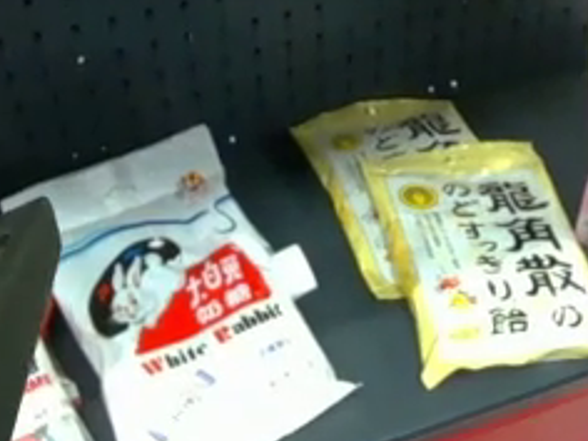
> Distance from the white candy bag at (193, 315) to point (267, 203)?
5.7 inches
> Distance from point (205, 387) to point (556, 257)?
9.5 inches
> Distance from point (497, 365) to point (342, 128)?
9.4 inches
